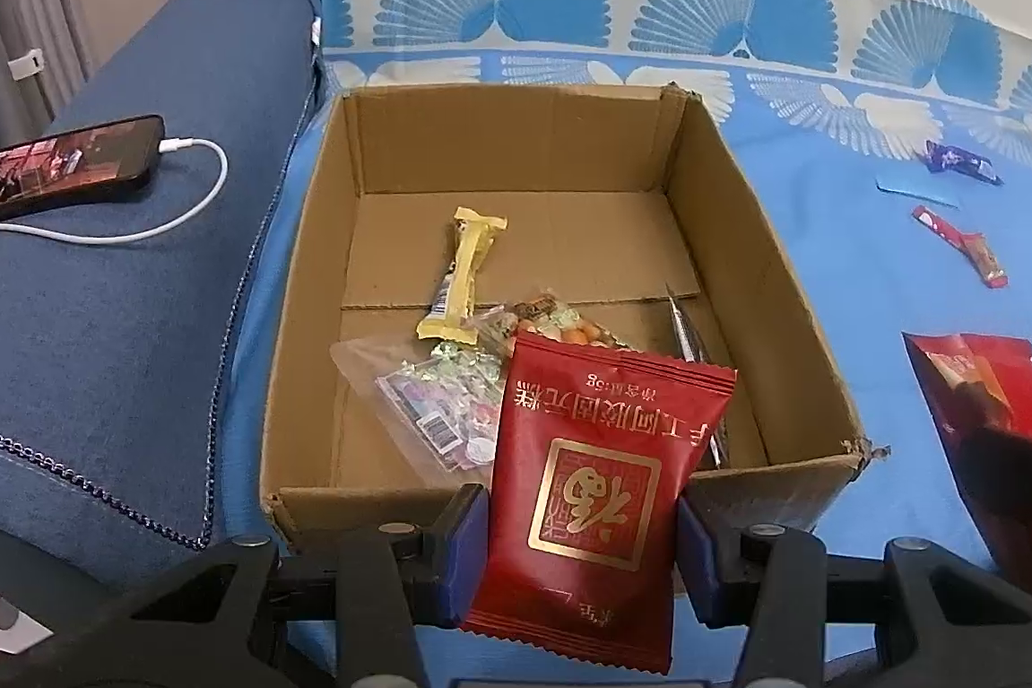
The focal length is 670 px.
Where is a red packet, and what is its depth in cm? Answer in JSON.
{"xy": [604, 435], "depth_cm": 15.3}
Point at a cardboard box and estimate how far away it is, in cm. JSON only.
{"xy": [625, 196], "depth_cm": 56.2}
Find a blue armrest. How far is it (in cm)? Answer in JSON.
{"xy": [56, 387], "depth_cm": 25.3}
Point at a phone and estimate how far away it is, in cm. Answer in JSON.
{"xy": [107, 160], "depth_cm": 32.5}
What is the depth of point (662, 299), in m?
0.488
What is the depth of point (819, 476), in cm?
29.8
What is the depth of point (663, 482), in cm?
14.9
